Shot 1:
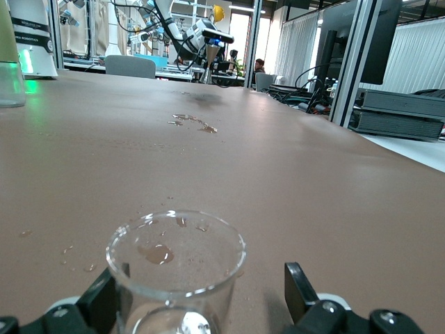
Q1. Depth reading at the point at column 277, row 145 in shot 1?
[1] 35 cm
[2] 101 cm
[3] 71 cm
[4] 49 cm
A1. [4] 49 cm

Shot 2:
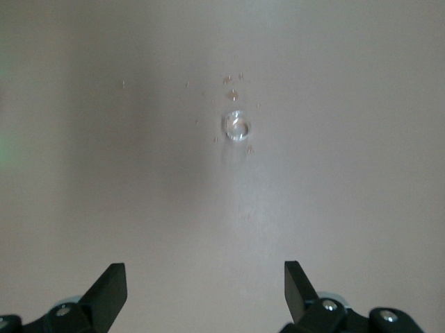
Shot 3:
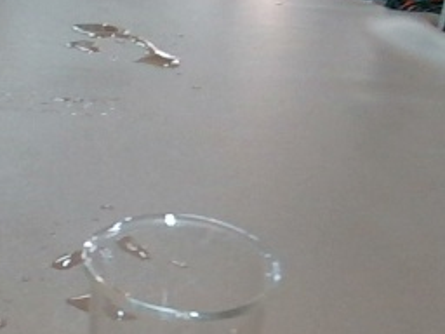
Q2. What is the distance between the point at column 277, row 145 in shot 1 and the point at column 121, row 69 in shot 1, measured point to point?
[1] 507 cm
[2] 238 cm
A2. [2] 238 cm

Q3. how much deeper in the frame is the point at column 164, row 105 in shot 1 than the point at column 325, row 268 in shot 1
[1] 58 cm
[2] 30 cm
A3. [1] 58 cm

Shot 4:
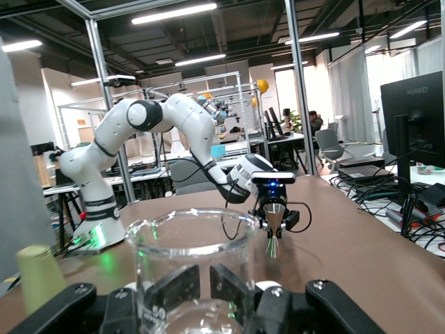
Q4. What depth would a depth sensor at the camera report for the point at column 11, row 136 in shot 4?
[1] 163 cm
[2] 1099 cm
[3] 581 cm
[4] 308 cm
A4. [1] 163 cm

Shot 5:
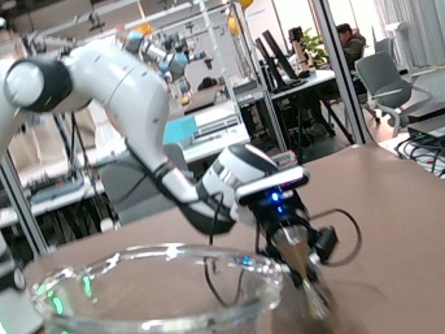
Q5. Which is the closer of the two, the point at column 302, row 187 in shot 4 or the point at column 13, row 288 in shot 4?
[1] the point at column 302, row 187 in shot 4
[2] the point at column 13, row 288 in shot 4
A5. [2] the point at column 13, row 288 in shot 4

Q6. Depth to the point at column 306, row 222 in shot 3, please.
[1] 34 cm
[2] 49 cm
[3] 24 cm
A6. [1] 34 cm

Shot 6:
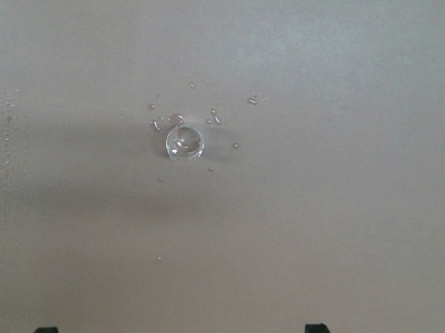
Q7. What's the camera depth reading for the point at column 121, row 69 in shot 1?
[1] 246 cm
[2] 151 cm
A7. [1] 246 cm

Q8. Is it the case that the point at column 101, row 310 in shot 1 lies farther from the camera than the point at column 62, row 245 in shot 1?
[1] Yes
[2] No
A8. [2] No

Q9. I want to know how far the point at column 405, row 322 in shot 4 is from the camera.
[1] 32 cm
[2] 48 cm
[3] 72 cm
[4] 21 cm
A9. [2] 48 cm

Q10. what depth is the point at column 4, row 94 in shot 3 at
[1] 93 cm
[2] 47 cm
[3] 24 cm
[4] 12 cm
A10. [2] 47 cm

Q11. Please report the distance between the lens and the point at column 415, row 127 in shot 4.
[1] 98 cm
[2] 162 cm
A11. [1] 98 cm

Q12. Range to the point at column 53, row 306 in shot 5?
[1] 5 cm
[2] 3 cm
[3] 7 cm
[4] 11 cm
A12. [4] 11 cm

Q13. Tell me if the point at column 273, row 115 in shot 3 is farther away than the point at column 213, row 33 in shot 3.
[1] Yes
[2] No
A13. [2] No

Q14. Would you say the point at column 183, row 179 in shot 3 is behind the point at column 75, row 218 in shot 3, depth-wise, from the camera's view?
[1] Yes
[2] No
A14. [1] Yes

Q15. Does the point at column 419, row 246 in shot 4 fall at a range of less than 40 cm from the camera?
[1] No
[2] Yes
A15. [1] No

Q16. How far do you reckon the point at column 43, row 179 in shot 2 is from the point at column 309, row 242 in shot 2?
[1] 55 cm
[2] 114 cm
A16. [1] 55 cm

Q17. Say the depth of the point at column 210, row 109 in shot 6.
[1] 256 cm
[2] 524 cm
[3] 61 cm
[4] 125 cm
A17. [3] 61 cm

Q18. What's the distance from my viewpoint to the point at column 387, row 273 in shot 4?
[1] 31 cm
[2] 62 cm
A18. [2] 62 cm

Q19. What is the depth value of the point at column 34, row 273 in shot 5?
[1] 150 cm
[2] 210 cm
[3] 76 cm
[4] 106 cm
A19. [1] 150 cm

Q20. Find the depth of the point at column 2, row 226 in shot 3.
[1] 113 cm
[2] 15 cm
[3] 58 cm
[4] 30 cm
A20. [4] 30 cm

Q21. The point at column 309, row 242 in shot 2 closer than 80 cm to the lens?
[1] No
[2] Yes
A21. [2] Yes

